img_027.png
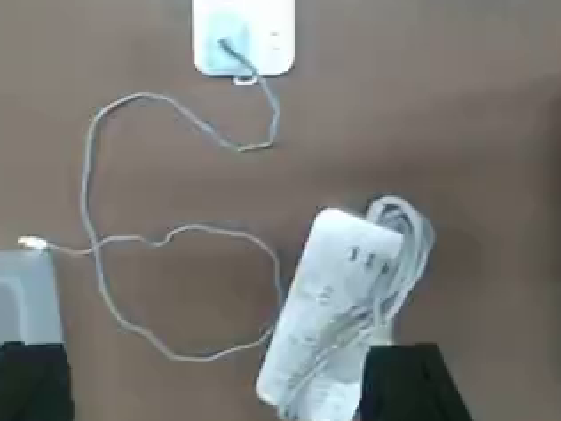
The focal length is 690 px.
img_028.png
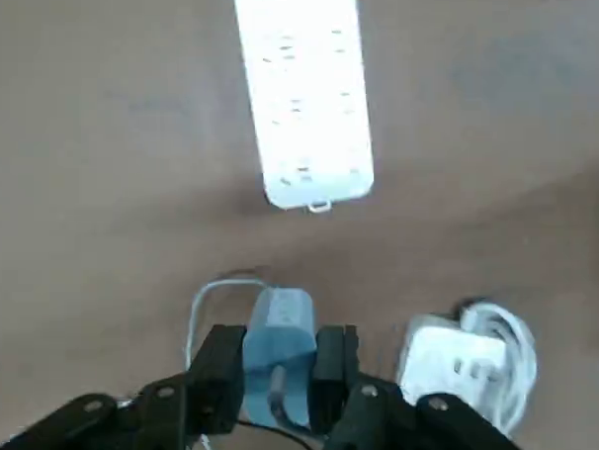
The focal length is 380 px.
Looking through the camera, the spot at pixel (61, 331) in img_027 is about 62.6 centimeters away.
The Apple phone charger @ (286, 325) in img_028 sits 12.9 centimeters from the camera.
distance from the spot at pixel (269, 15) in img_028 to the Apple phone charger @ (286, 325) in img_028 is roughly 21.2 centimeters
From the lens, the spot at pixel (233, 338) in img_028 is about 13.0 centimeters away.
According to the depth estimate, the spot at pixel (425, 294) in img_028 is 33.1 centimeters from the camera.
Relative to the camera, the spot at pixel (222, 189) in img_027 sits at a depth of 59.5 centimeters.
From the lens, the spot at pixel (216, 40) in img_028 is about 27.1 centimeters away.
